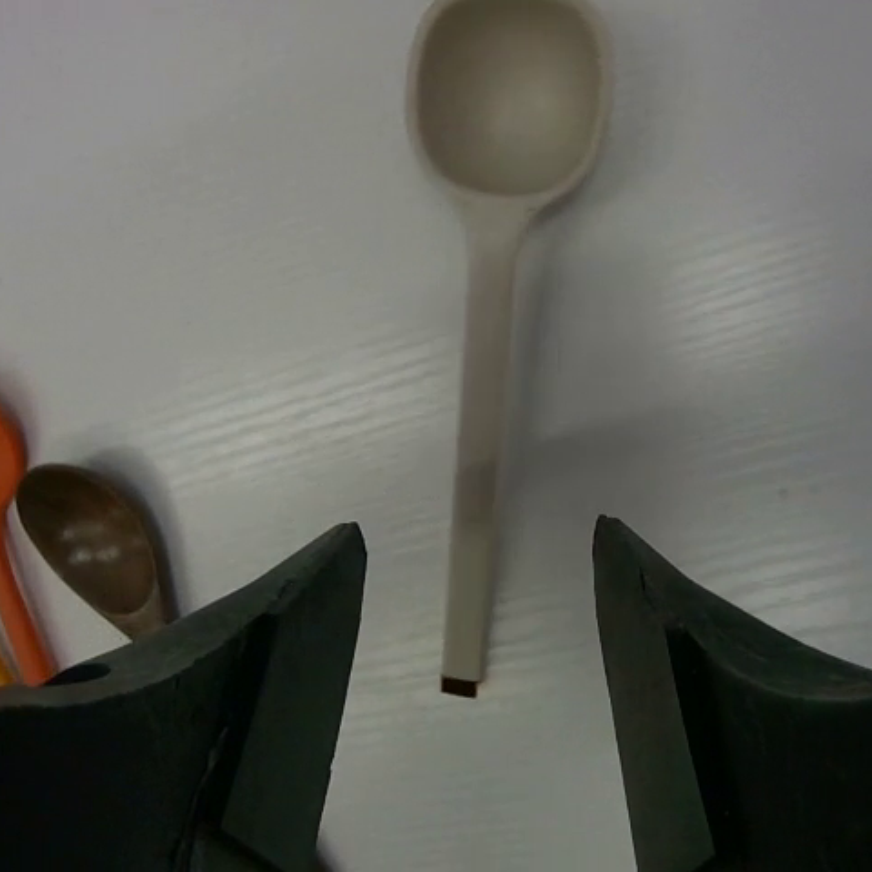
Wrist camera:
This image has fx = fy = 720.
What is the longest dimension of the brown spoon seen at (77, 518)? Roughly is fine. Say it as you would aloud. Five centimetres.
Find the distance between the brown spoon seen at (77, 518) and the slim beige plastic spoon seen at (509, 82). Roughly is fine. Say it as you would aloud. Seventeen centimetres.
